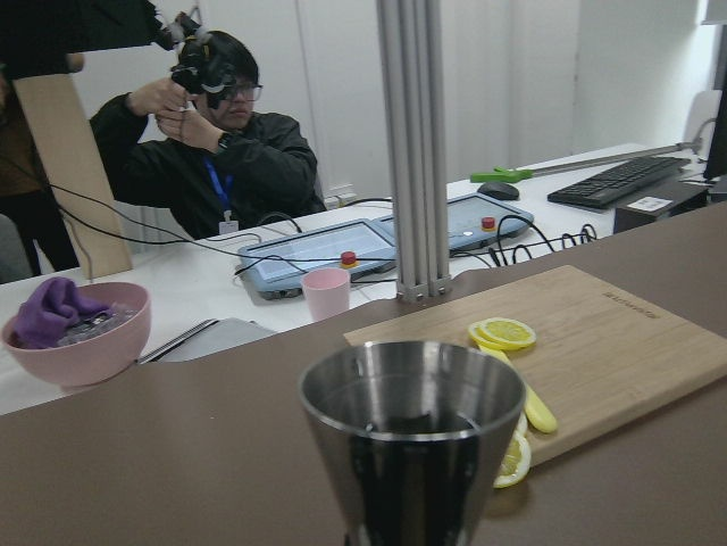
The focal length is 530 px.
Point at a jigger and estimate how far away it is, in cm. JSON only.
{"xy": [384, 446], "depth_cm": 19.3}
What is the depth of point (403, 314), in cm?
64.1
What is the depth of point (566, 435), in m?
0.42
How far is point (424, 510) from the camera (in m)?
0.20
